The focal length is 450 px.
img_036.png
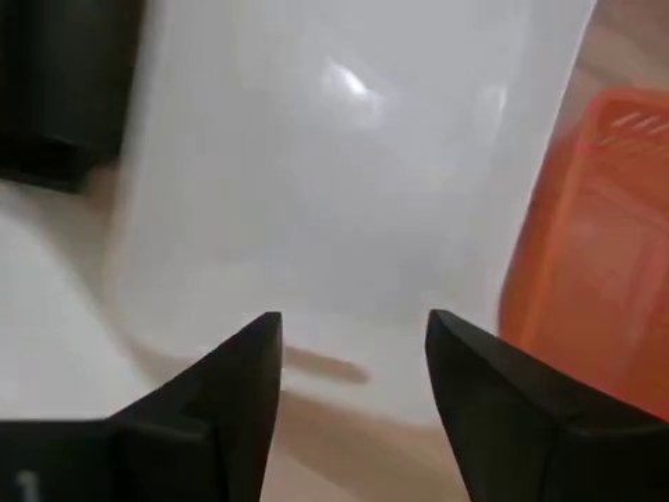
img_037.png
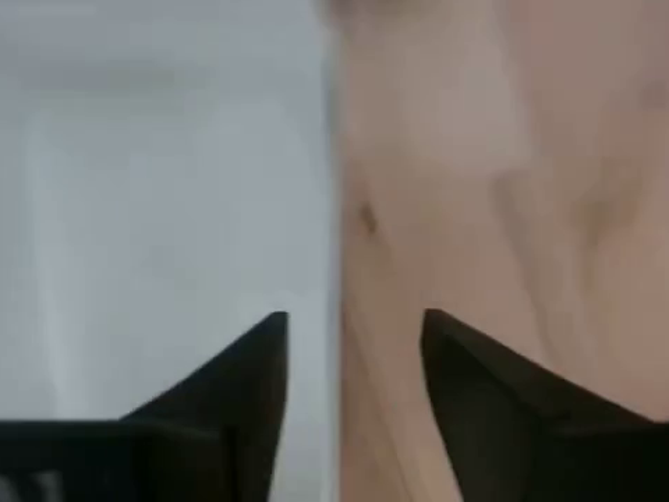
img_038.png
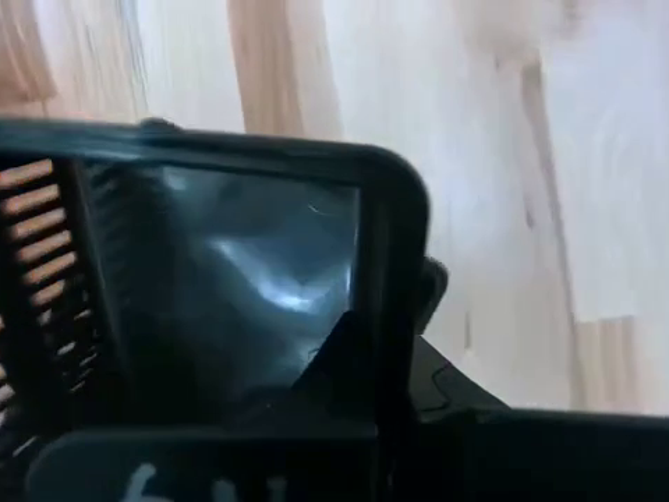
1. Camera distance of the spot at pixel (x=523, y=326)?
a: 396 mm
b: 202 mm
b
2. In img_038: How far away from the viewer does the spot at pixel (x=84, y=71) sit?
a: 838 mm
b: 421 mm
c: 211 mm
c
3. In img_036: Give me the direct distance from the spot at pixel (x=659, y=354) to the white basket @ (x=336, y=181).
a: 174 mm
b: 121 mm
a
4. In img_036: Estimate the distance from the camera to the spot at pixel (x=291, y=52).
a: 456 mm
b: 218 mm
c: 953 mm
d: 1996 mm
b
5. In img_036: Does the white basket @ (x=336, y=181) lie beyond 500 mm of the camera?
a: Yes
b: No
b
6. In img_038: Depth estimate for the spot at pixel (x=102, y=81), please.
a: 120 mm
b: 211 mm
b
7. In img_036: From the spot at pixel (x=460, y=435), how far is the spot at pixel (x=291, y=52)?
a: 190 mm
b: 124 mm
a
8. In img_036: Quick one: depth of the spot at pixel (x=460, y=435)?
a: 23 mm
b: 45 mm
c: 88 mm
c
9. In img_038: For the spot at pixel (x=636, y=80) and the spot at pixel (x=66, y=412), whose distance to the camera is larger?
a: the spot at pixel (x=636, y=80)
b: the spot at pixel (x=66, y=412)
a
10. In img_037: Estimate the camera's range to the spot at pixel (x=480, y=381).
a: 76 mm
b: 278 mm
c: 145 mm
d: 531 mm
a
